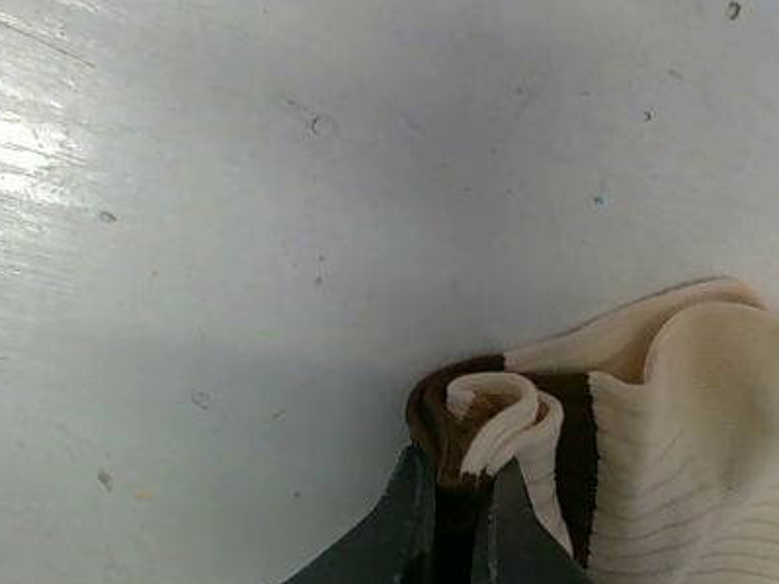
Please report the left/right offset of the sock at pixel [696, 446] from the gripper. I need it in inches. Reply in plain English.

The lateral offset of the sock at pixel [696, 446] from the gripper fingertips is 2 in right.

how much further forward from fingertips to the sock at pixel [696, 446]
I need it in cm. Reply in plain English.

The remaining forward travel before the fingers are even with the sock at pixel [696, 446] is 2 cm.

